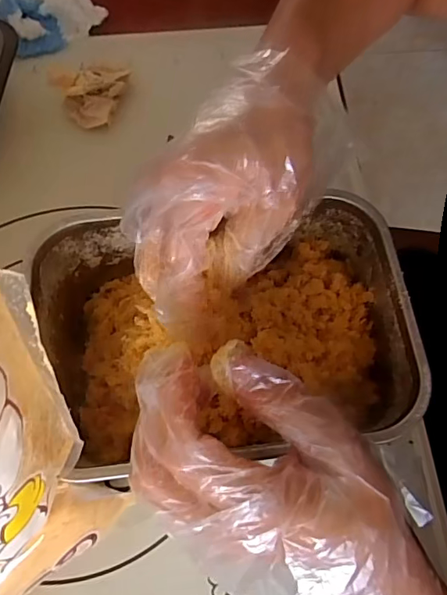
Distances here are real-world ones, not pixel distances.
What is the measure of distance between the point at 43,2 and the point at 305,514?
0.527m

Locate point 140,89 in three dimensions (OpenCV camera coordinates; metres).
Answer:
(-0.084, -0.209, 0.479)

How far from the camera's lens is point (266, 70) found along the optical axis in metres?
0.222

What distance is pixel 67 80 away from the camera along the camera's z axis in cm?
42.5

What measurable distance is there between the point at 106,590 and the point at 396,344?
0.235 metres

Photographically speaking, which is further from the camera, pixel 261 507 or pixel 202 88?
pixel 202 88

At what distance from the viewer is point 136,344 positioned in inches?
11.23

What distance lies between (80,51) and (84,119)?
9.6 cm

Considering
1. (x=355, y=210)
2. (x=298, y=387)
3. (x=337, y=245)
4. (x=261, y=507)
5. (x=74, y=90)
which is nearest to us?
(x=261, y=507)

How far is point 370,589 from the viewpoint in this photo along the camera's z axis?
6.98 inches

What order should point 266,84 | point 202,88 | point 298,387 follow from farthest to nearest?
1. point 202,88
2. point 266,84
3. point 298,387

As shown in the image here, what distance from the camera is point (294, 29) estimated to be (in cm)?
22.8

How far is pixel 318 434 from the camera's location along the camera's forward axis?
187mm

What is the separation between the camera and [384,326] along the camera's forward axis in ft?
0.967

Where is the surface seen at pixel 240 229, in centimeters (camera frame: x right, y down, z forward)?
(0.7, -3.0, 21.1)

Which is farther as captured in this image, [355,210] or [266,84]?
[355,210]

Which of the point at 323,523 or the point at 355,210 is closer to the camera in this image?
the point at 323,523

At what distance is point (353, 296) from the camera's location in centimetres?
31.1

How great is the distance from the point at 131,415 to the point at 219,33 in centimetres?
38.3

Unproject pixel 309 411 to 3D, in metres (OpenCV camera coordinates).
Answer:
(0.035, 0.046, 0.191)

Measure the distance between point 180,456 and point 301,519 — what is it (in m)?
0.049

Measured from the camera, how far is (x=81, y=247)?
31.4cm

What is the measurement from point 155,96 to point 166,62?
33 millimetres
